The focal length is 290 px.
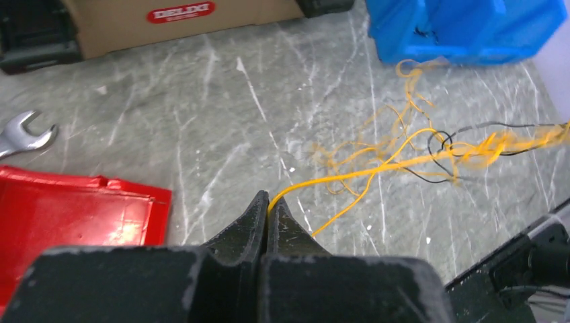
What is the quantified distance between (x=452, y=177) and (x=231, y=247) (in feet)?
1.650

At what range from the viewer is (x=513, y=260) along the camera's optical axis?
0.478m

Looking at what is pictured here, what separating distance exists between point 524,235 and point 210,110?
0.574 metres

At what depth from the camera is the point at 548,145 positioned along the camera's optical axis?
0.570m

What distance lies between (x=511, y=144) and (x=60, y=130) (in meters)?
0.718

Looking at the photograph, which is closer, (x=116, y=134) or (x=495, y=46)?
(x=116, y=134)

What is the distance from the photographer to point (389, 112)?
471 mm

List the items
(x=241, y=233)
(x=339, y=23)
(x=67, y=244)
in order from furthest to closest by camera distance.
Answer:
(x=339, y=23)
(x=67, y=244)
(x=241, y=233)

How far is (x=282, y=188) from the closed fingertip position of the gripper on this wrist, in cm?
24.9

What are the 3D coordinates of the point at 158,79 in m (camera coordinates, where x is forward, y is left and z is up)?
(0.374, 0.163, 0.108)

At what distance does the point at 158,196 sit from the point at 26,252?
14.9cm

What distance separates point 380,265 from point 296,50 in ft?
1.466

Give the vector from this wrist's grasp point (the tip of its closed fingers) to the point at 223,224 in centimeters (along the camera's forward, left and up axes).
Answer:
(21.8, 7.1, -6.0)

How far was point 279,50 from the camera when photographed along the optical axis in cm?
43.3

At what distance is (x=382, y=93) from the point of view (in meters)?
0.473

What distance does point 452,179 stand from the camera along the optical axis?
0.485 meters

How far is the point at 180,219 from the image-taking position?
35.3 cm

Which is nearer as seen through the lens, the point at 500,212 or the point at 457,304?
the point at 457,304

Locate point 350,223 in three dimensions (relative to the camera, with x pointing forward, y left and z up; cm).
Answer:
(41.7, -9.5, -8.6)

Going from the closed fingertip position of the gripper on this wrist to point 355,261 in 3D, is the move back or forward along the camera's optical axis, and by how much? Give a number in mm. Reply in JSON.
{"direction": "back", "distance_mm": 116}

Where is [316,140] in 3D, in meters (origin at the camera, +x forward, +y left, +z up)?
(0.424, -0.047, 0.033)

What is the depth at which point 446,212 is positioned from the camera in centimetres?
46.9

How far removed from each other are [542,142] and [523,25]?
226 mm

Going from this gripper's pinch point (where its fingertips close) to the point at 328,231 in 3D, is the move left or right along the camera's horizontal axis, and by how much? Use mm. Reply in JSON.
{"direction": "right", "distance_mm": 68}

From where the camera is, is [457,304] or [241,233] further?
[457,304]

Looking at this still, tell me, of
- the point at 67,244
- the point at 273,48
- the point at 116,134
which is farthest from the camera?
the point at 273,48

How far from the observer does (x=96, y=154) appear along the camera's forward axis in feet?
1.112
